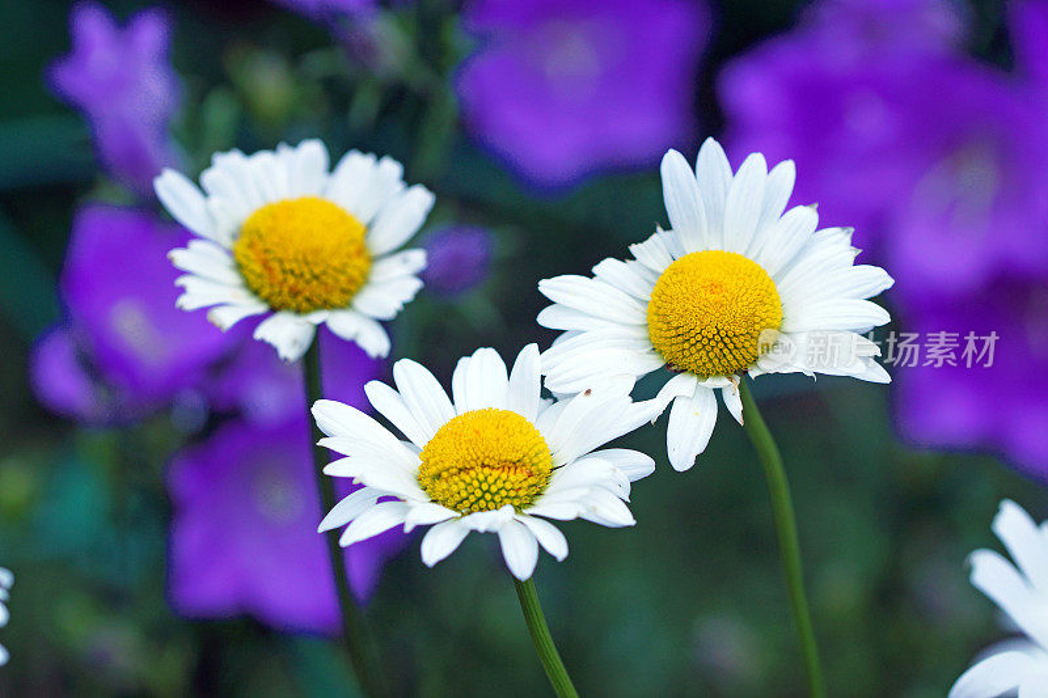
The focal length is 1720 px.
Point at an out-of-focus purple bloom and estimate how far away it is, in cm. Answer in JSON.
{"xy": [260, 531], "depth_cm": 36.6}
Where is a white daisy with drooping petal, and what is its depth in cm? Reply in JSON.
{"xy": [717, 299], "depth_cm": 21.3}
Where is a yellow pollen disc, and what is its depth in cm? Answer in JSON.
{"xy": [303, 254], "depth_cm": 23.5}
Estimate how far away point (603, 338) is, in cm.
21.8
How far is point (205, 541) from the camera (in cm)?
34.6
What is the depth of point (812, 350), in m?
0.211
